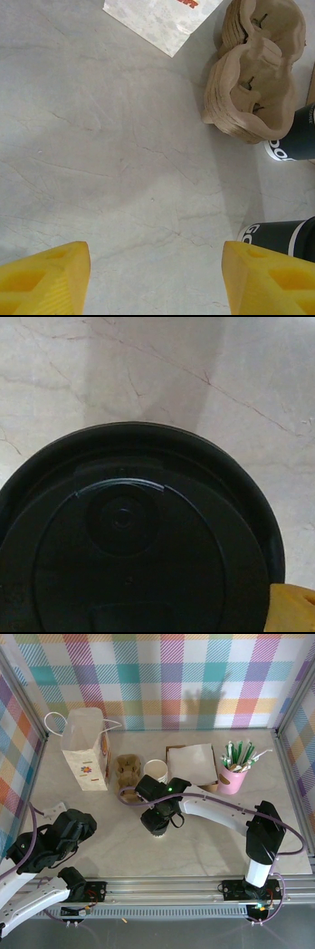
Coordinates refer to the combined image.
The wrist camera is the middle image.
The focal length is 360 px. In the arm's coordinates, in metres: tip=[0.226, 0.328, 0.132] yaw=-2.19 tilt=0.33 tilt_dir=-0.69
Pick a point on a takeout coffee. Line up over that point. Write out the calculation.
Takeout coffee: pixel (128, 553)
Where the gripper would land: (130, 607)
Gap right in the picture ≈ 0.000 m
Gap up in the picture ≈ 0.016 m
Picture right, in the arm's axes = (cos(yaw), sin(yaw)) = (cos(-2.19), sin(-2.19)) = (-0.580, -0.814)
Picture up, in the arm's axes = (-sin(yaw), cos(yaw)) = (0.814, -0.580)
Move = gap right * picture right + gap up * picture up = 0.000 * (-0.580, -0.814) + 0.016 * (0.814, -0.580) = (0.013, -0.009) m
Goal = tip + move = (0.226, 0.328) + (0.013, -0.009) = (0.239, 0.319) m
Distance to move = sqrt(0.013^2 + (-0.009)^2) = 0.016 m
Lined up before the move (within 0.02 m)? 0.016 < 0.02, so yes
